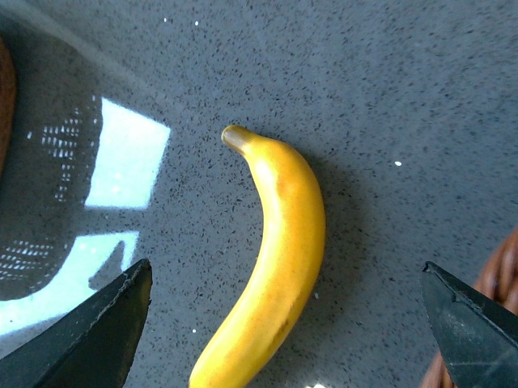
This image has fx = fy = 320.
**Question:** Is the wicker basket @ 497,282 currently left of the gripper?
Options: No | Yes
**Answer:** No

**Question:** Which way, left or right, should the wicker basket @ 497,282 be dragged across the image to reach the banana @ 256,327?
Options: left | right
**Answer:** left

